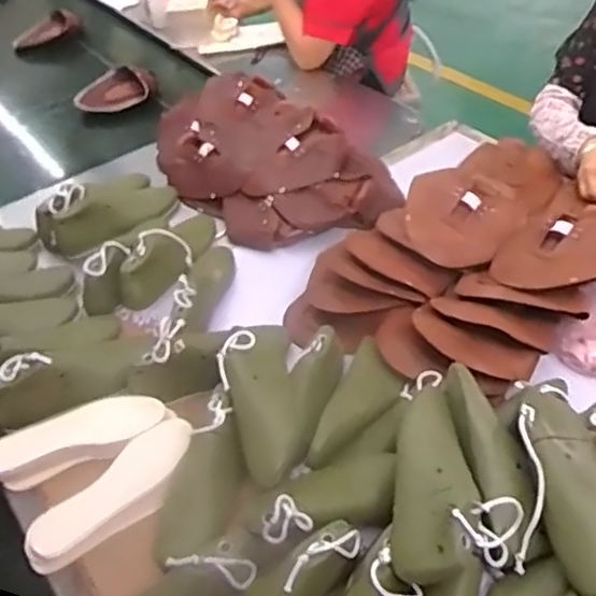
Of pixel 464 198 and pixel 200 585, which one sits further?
pixel 464 198

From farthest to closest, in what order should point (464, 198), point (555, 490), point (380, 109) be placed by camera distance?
1. point (380, 109)
2. point (464, 198)
3. point (555, 490)

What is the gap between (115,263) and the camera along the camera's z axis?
3.548 feet

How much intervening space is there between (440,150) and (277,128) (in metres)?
0.386

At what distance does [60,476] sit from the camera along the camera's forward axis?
87.7 centimetres

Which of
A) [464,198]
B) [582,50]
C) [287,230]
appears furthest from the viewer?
[582,50]

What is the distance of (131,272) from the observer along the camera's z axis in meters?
1.074

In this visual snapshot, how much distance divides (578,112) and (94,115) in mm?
1198

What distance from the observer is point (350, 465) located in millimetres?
810

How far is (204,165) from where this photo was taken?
129.7 centimetres

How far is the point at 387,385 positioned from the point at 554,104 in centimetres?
83.7

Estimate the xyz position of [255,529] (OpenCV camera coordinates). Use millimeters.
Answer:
(-49, 269, 740)

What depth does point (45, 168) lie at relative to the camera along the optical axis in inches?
67.71

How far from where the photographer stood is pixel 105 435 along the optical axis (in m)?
0.895

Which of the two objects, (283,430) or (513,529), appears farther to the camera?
(283,430)

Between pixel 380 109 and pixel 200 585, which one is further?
pixel 380 109

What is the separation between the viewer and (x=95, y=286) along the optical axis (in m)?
1.072

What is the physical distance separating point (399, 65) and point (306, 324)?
1165 mm

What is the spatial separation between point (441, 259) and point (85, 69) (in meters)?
1.530

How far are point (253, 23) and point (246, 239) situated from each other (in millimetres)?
981

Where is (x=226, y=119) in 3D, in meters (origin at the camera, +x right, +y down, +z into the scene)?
(-0.155, -0.385, 1.378)

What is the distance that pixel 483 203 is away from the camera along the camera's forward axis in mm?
1086

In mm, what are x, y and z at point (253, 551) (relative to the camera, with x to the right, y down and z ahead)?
(-52, 292, 736)
